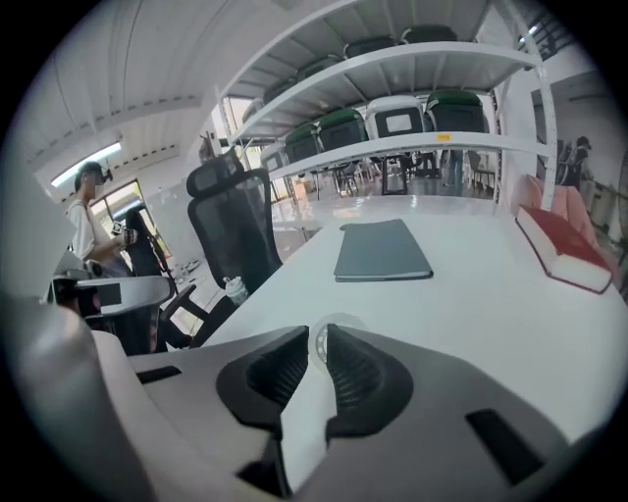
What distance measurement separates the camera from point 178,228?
2.785 meters

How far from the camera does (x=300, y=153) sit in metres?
0.979

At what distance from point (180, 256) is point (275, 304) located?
4.140 m

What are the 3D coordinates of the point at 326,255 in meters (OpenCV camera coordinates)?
(0.027, 0.004, 0.341)

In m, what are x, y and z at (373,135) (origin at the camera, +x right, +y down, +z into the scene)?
(0.327, -0.658, 0.668)

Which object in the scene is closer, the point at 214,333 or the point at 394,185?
the point at 214,333

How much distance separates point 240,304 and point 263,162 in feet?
3.953

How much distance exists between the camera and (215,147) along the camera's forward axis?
3444 mm

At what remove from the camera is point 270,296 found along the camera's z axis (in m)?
0.264

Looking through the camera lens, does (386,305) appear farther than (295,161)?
No

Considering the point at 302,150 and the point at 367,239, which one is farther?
the point at 302,150

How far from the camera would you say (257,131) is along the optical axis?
106.2 cm

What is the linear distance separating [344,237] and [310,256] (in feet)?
0.320

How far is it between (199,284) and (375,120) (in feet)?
9.715

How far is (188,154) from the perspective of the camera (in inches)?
112.02

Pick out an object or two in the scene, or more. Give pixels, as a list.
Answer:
- white table (491,315)

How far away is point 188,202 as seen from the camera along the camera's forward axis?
9.396ft

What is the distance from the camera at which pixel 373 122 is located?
0.623 metres
